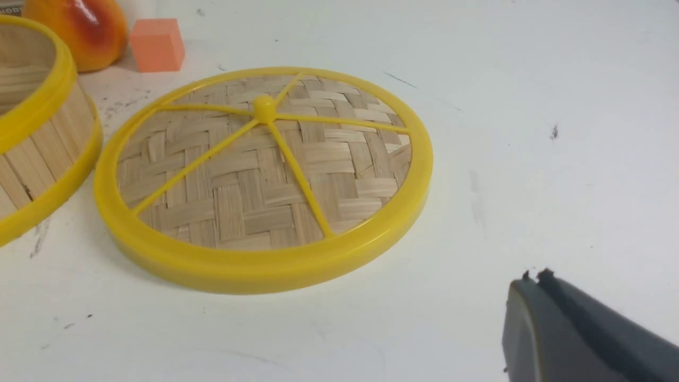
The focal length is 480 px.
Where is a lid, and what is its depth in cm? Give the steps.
Position in the image: (262, 179)
Opposite edges: (97, 201), (431, 159)
Size in pixels = sqrt((431 - 97)^2 + (201 - 159)^2) = 337 px
Real size ≈ 21.0 cm
Depth = focal length * real size / size in pixels = 480 * 21.0 / 337 = 29.9 cm
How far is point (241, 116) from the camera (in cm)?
32.9
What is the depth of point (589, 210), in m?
0.300
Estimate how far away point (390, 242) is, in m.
0.279
